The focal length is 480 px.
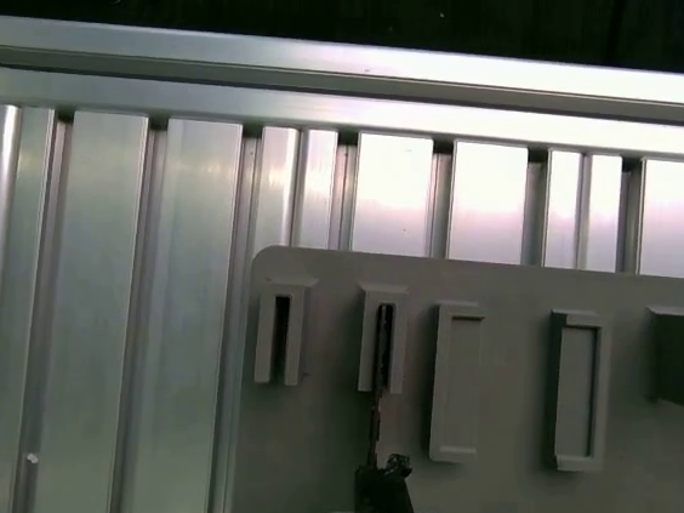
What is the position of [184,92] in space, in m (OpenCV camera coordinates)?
(-0.064, -0.067, 0.199)

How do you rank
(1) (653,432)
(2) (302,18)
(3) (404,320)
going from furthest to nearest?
(2) (302,18)
(1) (653,432)
(3) (404,320)

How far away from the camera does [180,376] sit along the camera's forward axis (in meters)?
0.190

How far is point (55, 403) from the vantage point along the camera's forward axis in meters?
0.189

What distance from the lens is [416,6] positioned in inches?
37.09

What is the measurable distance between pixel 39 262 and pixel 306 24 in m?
0.857

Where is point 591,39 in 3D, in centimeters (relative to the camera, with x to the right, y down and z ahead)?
(49.2, -42.8, 95.7)

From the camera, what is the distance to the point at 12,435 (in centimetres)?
18.9

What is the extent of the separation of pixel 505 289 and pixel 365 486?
0.093 m

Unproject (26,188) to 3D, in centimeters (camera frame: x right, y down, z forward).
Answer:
(-12.9, -2.8, 19.6)

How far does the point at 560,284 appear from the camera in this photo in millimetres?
190

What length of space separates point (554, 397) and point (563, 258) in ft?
0.184

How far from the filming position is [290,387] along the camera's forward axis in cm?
18.6

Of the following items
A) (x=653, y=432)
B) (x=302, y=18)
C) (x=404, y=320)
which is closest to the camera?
(x=404, y=320)

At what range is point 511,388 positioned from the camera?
0.186m

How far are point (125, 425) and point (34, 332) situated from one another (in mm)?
53

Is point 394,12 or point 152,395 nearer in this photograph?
point 152,395

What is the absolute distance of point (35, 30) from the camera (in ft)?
0.652

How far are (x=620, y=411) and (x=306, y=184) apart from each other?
155mm

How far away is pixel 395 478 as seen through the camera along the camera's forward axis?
0.142m

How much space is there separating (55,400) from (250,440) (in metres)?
0.081

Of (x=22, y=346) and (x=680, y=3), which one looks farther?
(x=680, y=3)

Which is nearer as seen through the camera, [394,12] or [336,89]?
[336,89]
